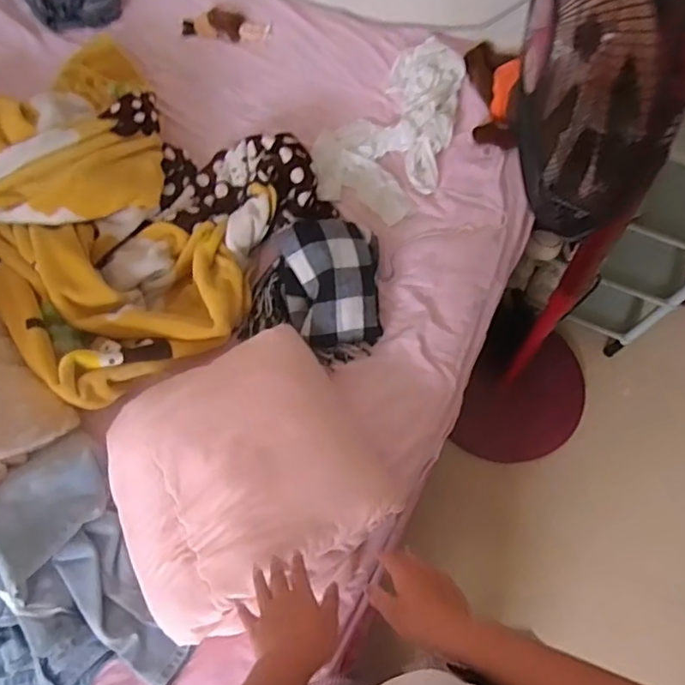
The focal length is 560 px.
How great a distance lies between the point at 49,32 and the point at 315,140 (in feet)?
2.24

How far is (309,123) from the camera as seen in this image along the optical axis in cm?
120.9

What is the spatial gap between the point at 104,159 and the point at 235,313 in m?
0.35

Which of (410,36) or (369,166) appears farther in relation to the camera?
(410,36)

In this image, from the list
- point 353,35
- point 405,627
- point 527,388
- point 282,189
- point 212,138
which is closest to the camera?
point 405,627

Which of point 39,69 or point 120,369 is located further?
point 39,69

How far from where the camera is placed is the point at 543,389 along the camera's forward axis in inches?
62.64

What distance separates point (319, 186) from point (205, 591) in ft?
2.52

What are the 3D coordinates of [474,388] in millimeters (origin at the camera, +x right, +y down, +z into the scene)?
(383, 134, 1622)

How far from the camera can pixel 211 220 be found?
1029mm

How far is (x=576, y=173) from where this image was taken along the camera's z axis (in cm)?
81.4

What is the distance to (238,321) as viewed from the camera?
0.96m

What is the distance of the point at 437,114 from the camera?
1.18 meters

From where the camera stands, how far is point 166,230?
997 millimetres

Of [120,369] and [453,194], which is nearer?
[120,369]

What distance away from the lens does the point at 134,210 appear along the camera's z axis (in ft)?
3.23

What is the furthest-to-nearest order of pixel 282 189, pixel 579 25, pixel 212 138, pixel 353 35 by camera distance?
pixel 353 35, pixel 212 138, pixel 282 189, pixel 579 25

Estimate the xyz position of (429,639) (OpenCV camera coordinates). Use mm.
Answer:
(77, 264, 499)

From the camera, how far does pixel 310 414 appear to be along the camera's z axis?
2.767 ft

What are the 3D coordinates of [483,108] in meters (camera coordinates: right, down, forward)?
(0.306, -0.506, 1.200)

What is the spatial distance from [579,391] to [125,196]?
1265mm

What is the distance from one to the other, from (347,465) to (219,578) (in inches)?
9.07

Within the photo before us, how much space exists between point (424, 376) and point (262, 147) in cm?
52.8
